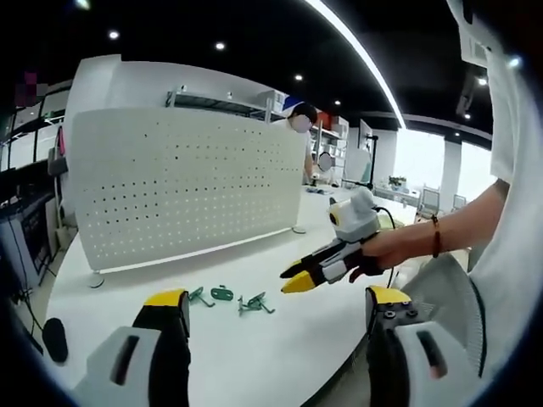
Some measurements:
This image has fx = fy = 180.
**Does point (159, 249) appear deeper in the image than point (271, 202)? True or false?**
false

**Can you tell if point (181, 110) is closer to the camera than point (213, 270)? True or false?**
true

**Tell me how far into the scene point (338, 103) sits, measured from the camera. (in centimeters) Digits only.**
426.6

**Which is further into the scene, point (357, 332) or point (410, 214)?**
point (410, 214)

